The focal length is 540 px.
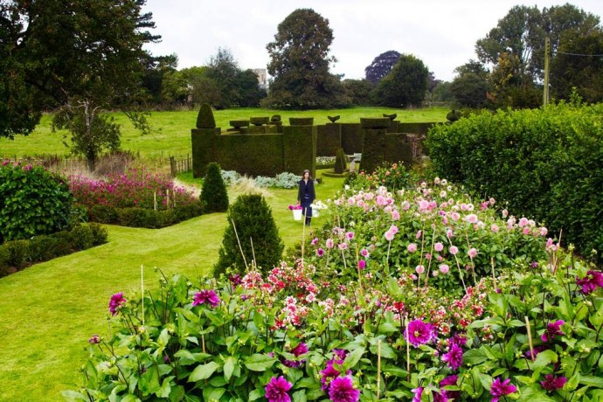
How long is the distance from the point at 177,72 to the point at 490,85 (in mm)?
26695

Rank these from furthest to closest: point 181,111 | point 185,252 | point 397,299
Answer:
point 181,111 → point 185,252 → point 397,299

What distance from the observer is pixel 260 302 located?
3838mm

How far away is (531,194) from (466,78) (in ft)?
127

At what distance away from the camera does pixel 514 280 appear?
3932 millimetres

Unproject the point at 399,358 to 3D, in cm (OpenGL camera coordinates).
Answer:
(52, -84, -290)

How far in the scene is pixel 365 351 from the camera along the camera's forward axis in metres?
2.78

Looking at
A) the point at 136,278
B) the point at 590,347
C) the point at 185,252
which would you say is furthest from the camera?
the point at 185,252

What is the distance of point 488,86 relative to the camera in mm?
46344

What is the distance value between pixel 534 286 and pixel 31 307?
6904mm

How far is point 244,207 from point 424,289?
118 inches

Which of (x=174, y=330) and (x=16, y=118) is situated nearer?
(x=174, y=330)

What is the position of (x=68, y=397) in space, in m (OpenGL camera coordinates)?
(-1.16, -0.98, -2.71)

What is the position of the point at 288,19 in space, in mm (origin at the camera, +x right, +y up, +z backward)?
(-1156, 16539, -49562)

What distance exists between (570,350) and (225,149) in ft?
60.8

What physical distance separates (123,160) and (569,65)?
3795 cm

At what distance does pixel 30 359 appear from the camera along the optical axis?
5926 millimetres

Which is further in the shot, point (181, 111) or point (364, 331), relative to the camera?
point (181, 111)

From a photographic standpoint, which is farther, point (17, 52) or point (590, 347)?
point (17, 52)

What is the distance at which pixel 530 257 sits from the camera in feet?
22.4

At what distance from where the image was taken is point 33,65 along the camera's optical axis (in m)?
17.3

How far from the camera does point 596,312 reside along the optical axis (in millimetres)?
2783

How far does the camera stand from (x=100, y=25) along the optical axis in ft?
63.3
